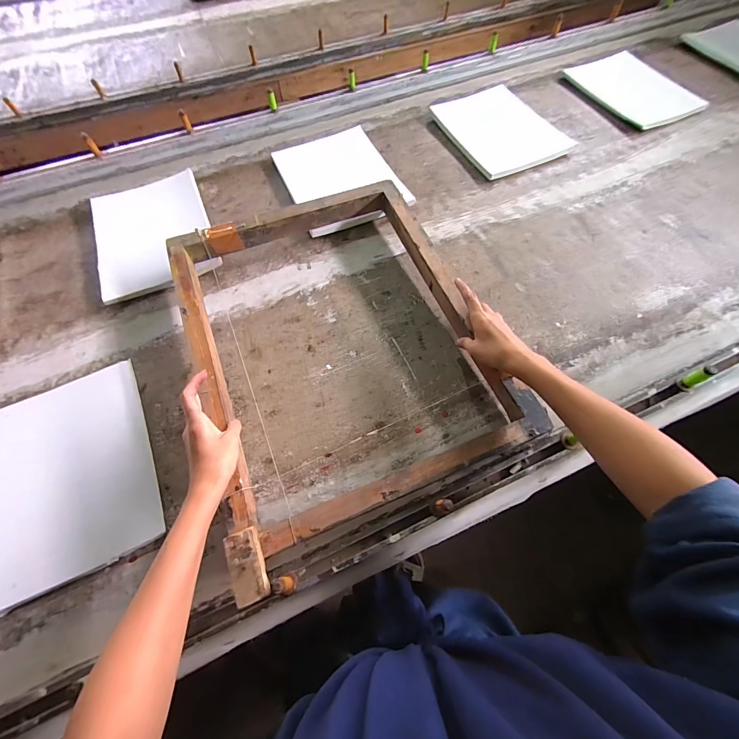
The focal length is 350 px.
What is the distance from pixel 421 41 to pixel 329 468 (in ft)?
4.27

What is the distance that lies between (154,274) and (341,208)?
0.34 metres

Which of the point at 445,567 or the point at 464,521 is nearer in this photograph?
the point at 464,521

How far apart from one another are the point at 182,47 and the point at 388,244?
3.679ft

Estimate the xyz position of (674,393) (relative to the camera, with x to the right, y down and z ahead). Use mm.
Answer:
(409, 32, 463)

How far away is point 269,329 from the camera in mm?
559

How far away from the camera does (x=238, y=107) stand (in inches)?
39.84

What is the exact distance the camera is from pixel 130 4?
48.60 inches

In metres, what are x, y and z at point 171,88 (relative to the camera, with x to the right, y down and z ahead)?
(-0.550, -0.780, 0.958)

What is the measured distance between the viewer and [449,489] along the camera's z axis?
0.44m

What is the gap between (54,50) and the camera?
3.581 feet

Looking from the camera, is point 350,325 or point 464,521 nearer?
point 464,521

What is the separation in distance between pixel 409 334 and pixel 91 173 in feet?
2.45

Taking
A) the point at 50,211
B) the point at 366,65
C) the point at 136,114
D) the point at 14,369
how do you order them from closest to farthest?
the point at 14,369
the point at 50,211
the point at 136,114
the point at 366,65

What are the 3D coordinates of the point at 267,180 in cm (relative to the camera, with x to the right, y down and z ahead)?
(-21.3, -39.5, 72.2)

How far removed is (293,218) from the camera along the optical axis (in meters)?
0.59

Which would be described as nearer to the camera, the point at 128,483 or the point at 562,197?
the point at 128,483

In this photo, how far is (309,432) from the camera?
1.588 feet

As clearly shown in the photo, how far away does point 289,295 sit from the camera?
1.931 ft

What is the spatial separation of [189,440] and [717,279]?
0.84m

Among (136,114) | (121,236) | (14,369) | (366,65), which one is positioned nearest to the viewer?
(14,369)

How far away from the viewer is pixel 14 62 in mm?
1061

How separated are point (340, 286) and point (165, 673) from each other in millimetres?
512
